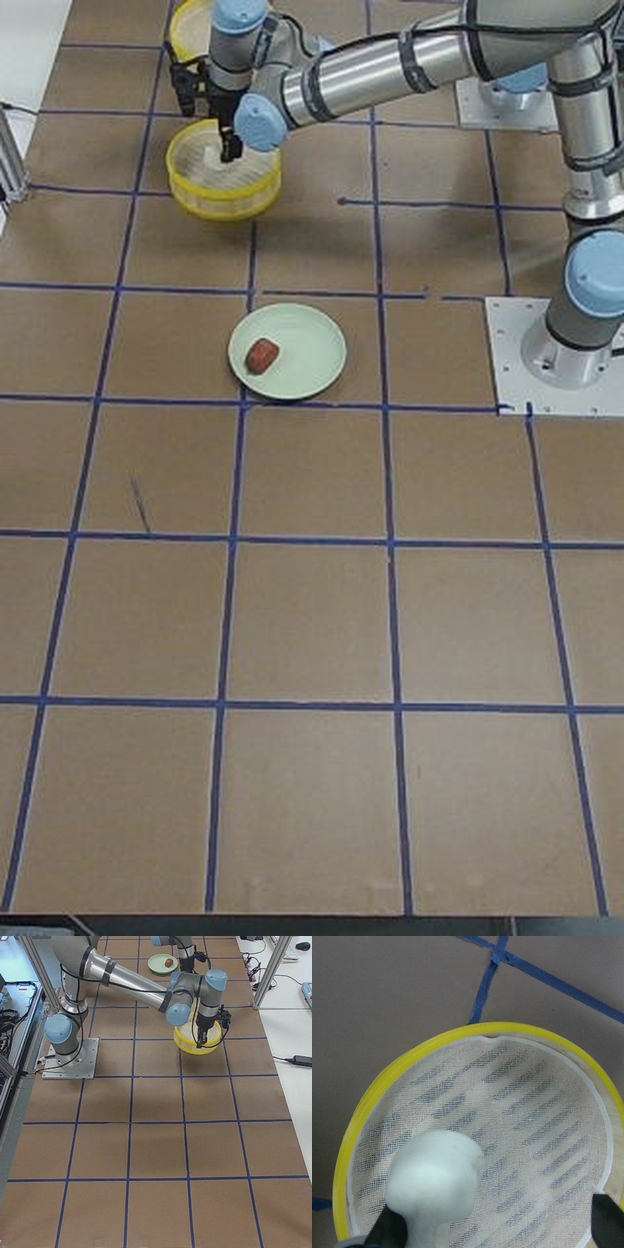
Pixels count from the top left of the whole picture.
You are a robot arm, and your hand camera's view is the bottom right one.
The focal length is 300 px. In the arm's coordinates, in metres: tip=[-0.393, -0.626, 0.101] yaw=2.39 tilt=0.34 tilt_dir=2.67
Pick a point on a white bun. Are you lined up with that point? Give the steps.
White bun: at (435, 1180)
Where the gripper would land: (448, 1161)
Gap right in the image ≈ -0.031 m
Gap up in the image ≈ 0.016 m, after correcting for the viewing angle (in raw pixels, the point is below the landing spot)
Image right, in the arm's axes = (cos(yaw), sin(yaw)) = (cos(2.39), sin(2.39)) = (-0.731, 0.683)
Image up, in the arm's axes = (-sin(yaw), cos(yaw)) = (-0.683, -0.731)
Move = gap right × image right + gap up × image up = -0.031 × (-0.731, 0.683) + 0.016 × (-0.683, -0.731) = (0.012, -0.033) m
Target = tip + move = (-0.393, -0.626) + (0.012, -0.033) = (-0.381, -0.659) m
Distance to move = √(0.012² + (-0.033)²) = 0.035 m
Lined up (within 0.02 m)? 0.035 ≥ 0.02, so no
